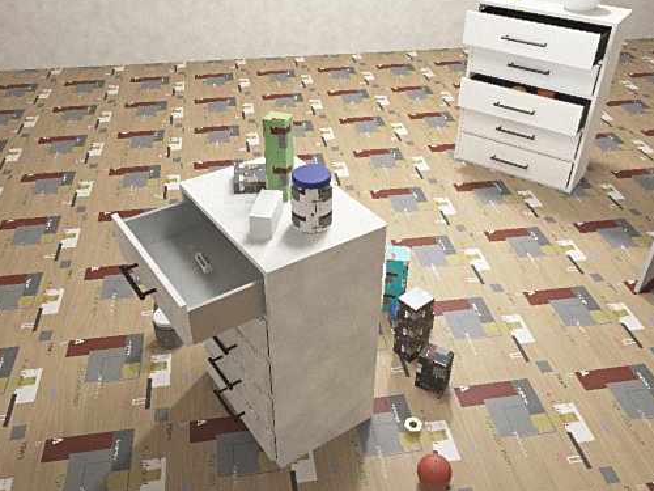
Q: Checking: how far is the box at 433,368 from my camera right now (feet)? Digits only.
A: 5.3
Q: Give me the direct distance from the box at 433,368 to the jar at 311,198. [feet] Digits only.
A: 2.2
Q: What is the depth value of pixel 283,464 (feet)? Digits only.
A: 4.8
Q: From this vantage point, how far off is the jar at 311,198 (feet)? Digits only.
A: 3.8
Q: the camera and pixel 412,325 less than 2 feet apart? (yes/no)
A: no
